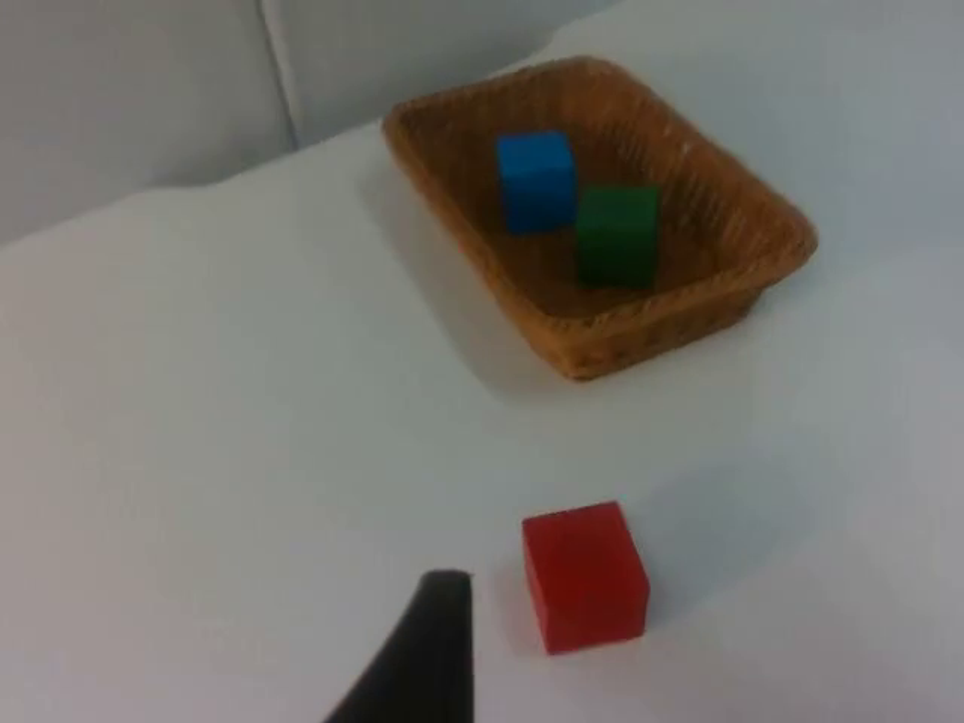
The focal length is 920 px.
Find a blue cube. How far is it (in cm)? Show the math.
Position in the image: (536, 169)
Endpoints: (533, 132), (544, 231)
Apparent size = √((544 - 533)² + (231 - 132)²) = 100 px
True size ≈ 6.9 cm
Distance = focal length × true size / apparent size = 920 × 6.9 / 100 = 63.5 cm
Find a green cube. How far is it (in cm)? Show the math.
Position in the image: (618, 225)
Endpoints: (617, 187), (617, 285)
Apparent size = 285 - 187 = 98 px
True size ≈ 6.4 cm
Distance = focal length × true size / apparent size = 920 × 6.4 / 98 = 60.1 cm
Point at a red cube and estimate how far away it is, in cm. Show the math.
Position in the image: (583, 565)
Endpoints: (574, 509), (600, 643)
Apparent size = √((600 - 574)² + (643 - 509)²) = 136 px
True size ≈ 6.6 cm
Distance = focal length × true size / apparent size = 920 × 6.6 / 136 = 44.6 cm
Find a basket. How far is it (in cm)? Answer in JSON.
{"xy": [734, 237], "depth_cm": 61.4}
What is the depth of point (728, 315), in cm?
58.0
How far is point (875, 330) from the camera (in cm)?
59.1
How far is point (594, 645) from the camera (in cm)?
45.1
